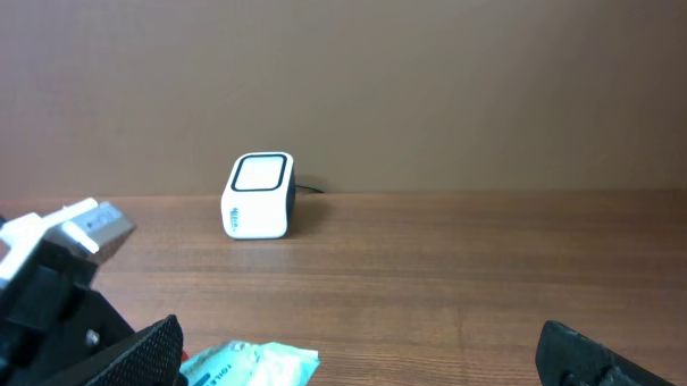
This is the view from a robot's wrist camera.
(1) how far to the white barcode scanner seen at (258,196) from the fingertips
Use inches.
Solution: 16.7 in in a straight line.
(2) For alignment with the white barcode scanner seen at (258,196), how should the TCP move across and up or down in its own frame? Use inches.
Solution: Move the gripper 5.5 in left and 5.0 in down.
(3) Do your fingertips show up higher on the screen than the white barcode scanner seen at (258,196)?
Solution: No.
